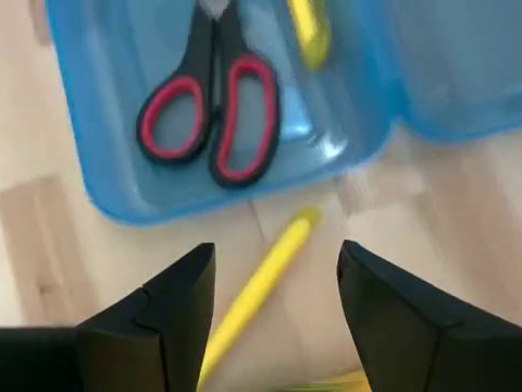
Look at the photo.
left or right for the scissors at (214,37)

Left, as far as I can tell.

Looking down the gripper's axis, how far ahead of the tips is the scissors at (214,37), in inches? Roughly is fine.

Estimated 5 in.

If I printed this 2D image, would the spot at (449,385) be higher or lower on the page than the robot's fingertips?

The spot at (449,385) is lower in the 2D image.

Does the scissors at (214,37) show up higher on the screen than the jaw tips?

Yes.

